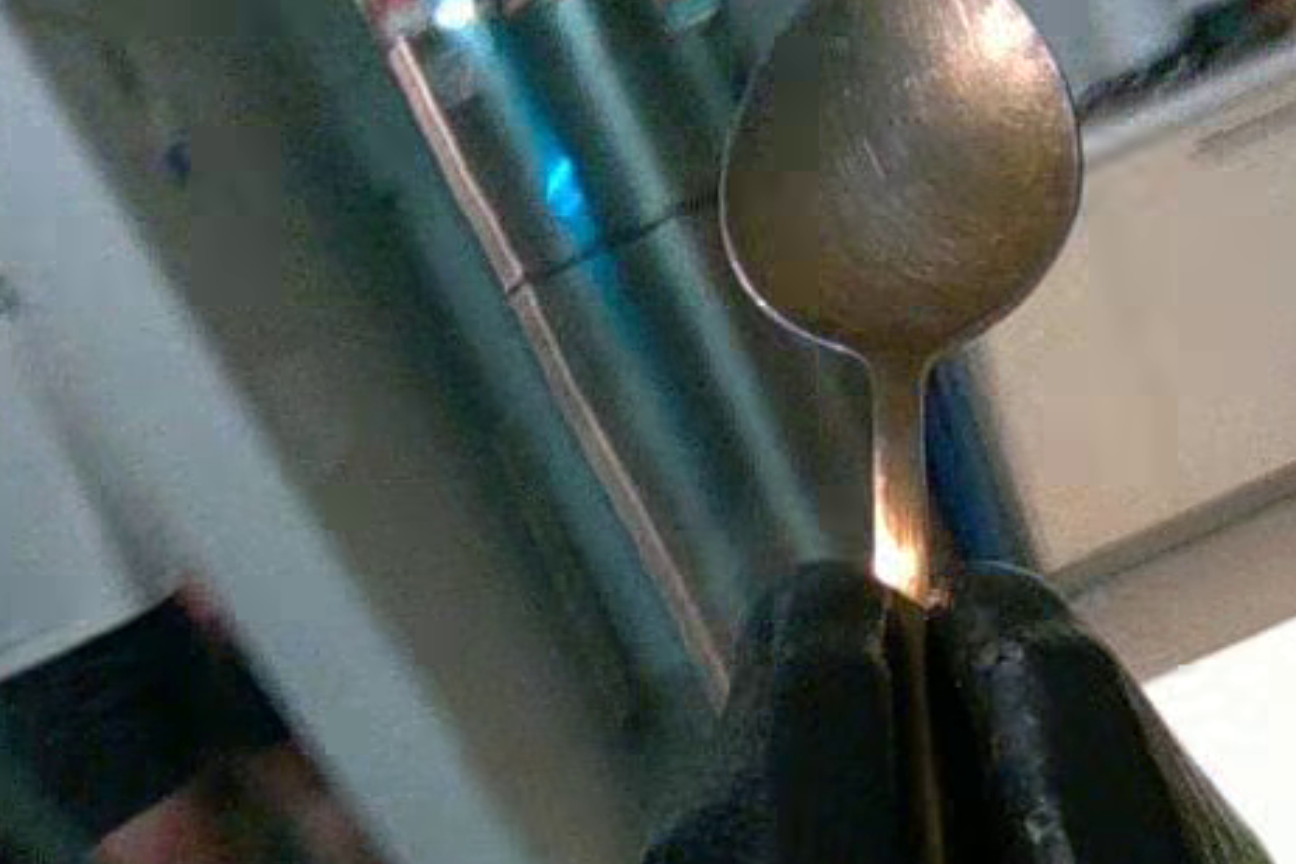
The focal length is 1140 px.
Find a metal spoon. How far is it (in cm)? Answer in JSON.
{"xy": [907, 141], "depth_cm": 12.9}
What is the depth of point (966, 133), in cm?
12.8
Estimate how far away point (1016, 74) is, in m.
0.128
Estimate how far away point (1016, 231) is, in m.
0.127
